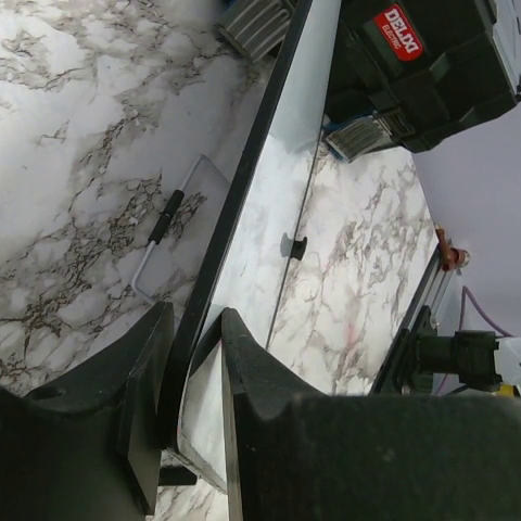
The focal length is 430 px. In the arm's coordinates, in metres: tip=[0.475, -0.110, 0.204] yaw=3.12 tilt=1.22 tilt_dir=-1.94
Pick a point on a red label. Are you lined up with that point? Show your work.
Red label: pixel (398, 33)
Where the gripper would land if it went straight down: (12, 335)
Gap right in the picture ≈ 0.300 m
Gap up in the picture ≈ 0.312 m
Picture right, in the arm's axes = (cos(yaw), sin(yaw)) = (cos(3.12), sin(3.12)) = (-1.000, 0.022)
Picture up, in the arm's axes = (-sin(yaw), cos(yaw)) = (-0.022, -1.000)
Move = gap right × picture right + gap up × picture up = 0.300 × (-1.000, 0.022) + 0.312 × (-0.022, -1.000) = (-0.307, -0.305) m
Target = tip + move = (0.475, -0.110) + (-0.307, -0.305) = (0.168, -0.415) m
Distance to move = √((-0.307)² + (-0.305)²) = 0.433 m
Lined up (within 0.02 m)? 0.433 ≥ 0.02, so no
